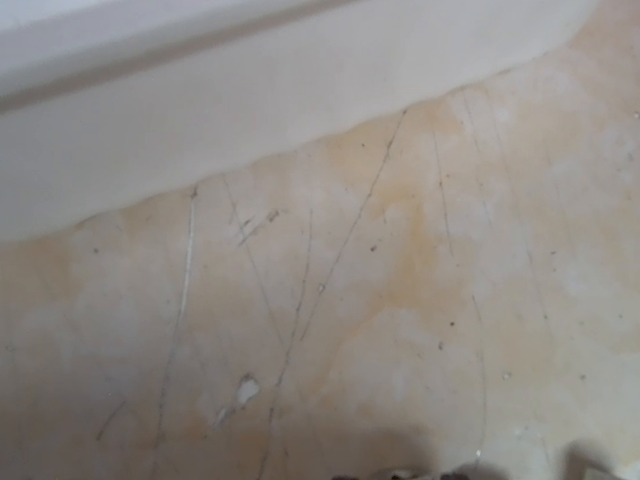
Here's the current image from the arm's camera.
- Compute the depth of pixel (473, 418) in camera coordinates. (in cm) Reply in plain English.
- Roughly 10.2 centimeters.
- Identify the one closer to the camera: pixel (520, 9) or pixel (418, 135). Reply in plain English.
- pixel (520, 9)
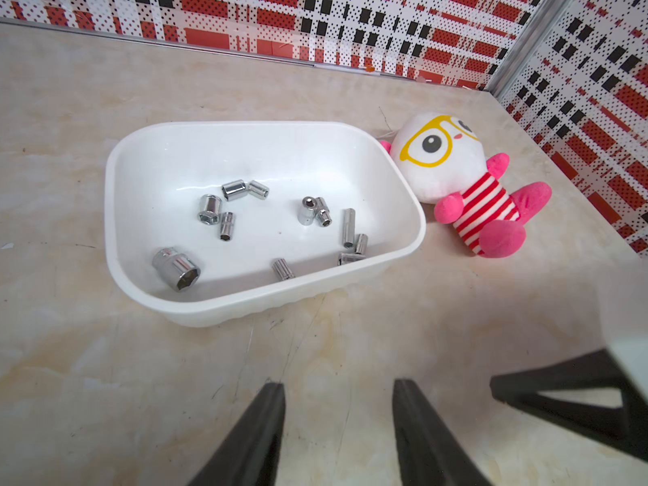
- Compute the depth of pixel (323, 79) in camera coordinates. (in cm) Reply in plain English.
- Roughly 48.3 centimeters.
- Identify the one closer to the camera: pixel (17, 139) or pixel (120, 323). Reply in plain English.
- pixel (120, 323)
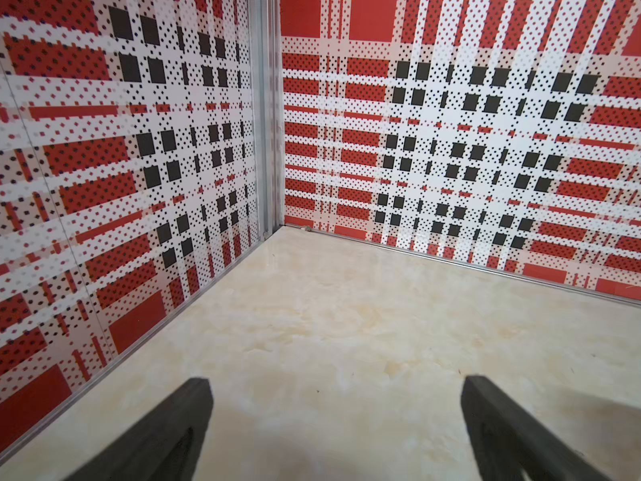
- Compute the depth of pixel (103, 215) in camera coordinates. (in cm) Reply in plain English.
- Roughly 28.0 centimeters.
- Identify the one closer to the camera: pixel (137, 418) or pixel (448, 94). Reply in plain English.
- pixel (137, 418)
